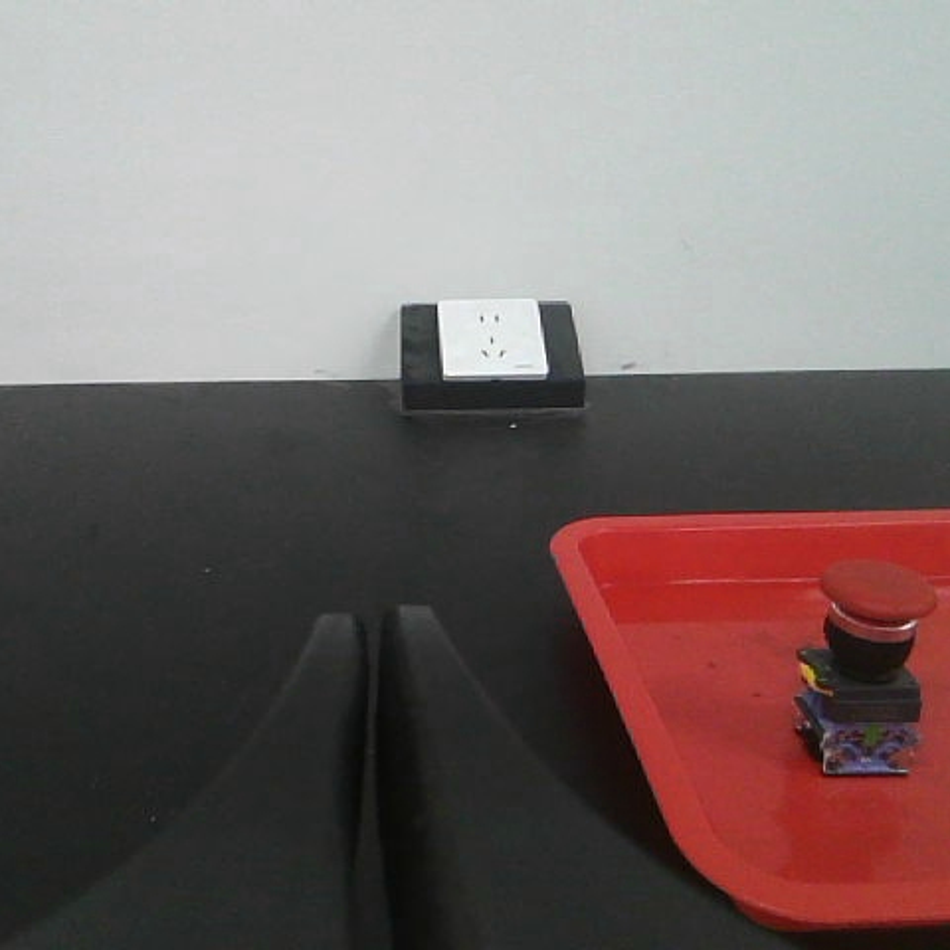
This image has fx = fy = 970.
The red mushroom cap width? Give it in centimeters.
Answer:
roughly 3.8 centimetres
Please give distance of the red mushroom cap at (881,592) from the red tray at (697,604). Give it in centimeters.
Answer:
roughly 14.2 centimetres
